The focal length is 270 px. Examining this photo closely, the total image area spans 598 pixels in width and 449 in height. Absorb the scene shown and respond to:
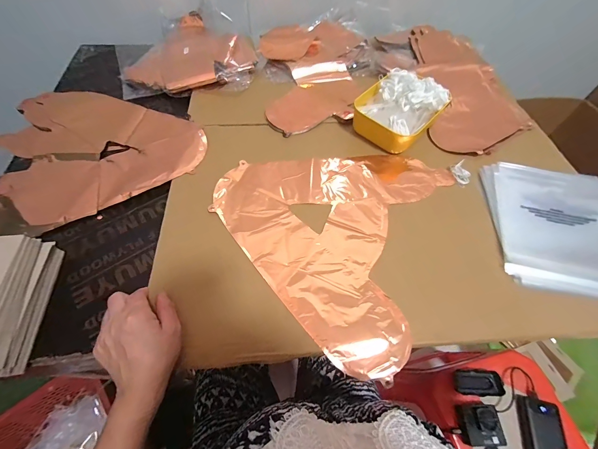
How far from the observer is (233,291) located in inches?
14.91

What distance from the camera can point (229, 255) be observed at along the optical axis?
1.344 feet

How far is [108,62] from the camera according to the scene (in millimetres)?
679

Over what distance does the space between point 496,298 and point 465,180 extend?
0.685 feet

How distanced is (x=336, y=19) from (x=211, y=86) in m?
0.405

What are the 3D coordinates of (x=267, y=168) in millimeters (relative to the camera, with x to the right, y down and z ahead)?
(-59, -104, 511)

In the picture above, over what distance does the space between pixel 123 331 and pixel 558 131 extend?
65.64 inches

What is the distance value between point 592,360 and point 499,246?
1033 millimetres

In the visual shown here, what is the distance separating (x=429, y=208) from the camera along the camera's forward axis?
0.494m

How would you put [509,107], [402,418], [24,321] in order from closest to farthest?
[402,418] → [24,321] → [509,107]

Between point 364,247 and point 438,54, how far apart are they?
23.17 inches

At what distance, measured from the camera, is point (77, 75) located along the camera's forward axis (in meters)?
0.656

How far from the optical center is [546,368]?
3.384 ft

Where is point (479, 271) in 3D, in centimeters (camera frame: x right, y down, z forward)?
(30.0, 7.9, 45.6)

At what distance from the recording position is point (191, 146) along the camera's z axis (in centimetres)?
53.4

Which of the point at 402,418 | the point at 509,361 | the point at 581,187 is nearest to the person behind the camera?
the point at 402,418

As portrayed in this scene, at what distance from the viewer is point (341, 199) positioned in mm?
477

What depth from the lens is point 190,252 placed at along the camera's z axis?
15.94 inches

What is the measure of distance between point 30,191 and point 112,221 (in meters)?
0.169

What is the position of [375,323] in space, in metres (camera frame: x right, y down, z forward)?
(0.103, 0.133, 0.367)

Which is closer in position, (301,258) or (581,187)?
(301,258)

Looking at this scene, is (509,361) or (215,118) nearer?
(215,118)

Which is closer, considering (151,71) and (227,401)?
(227,401)
